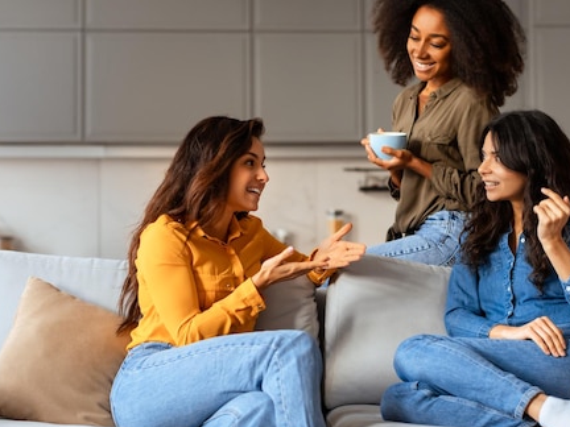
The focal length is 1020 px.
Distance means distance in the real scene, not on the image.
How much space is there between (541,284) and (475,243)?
233 mm

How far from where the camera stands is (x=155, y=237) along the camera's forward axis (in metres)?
2.55

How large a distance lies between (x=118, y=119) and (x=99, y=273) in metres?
2.80

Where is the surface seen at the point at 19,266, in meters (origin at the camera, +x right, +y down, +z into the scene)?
(-0.72, 0.15, 2.81)

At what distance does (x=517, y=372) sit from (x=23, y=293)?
1.31 metres

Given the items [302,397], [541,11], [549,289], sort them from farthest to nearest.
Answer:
1. [541,11]
2. [549,289]
3. [302,397]

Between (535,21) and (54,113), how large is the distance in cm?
262

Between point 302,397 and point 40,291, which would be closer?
point 302,397

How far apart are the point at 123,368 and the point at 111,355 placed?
13 cm

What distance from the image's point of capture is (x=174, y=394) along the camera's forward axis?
7.68 feet

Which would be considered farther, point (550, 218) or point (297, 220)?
point (297, 220)

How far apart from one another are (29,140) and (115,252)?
75cm

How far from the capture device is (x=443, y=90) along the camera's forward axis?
3149 millimetres

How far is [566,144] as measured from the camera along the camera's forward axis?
2.70m

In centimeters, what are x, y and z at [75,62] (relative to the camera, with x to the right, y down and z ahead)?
(-111, -81, 551)

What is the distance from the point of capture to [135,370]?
2.44 m

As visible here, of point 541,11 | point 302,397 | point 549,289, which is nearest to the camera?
point 302,397

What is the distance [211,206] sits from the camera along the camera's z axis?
262cm

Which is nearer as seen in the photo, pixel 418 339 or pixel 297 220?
pixel 418 339

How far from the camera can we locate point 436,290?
2807mm

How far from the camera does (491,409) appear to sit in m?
2.39

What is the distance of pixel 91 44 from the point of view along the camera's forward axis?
5.50 metres

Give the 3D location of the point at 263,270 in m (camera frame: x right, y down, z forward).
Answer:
(-0.05, 0.14, 2.51)
